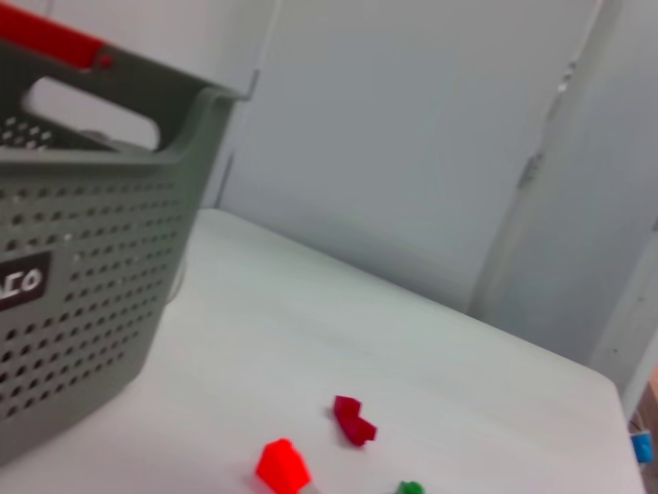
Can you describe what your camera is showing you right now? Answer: I see a white tabletop with a few small red and green objects near the bottom of the view. A grey plastic basket with rows of holes and a red piece on its rim stands at the left. Behind the table are plain, pale grey panels.
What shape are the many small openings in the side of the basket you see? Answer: Round
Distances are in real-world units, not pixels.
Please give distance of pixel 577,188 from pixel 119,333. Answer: approximately 26.5 inches
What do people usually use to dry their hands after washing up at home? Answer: A towel
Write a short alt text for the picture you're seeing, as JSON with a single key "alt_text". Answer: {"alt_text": "A grey perforated basket on a white table with small red and green objects nearby"}
